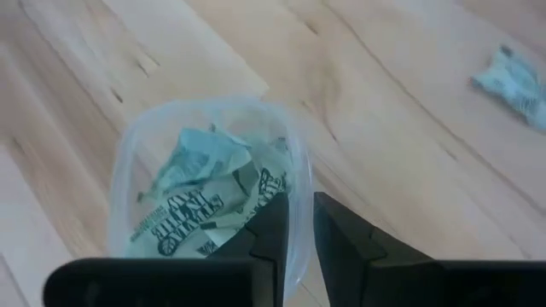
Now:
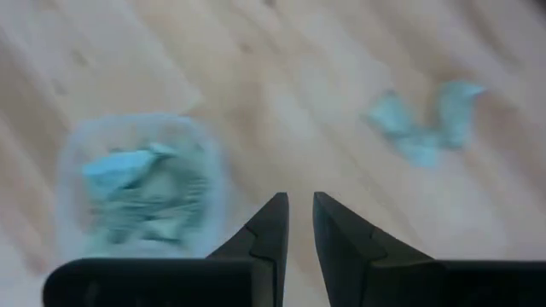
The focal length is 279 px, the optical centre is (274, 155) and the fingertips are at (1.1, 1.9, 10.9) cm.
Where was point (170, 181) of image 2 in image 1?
[232, 179]
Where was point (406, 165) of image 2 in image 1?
[528, 135]
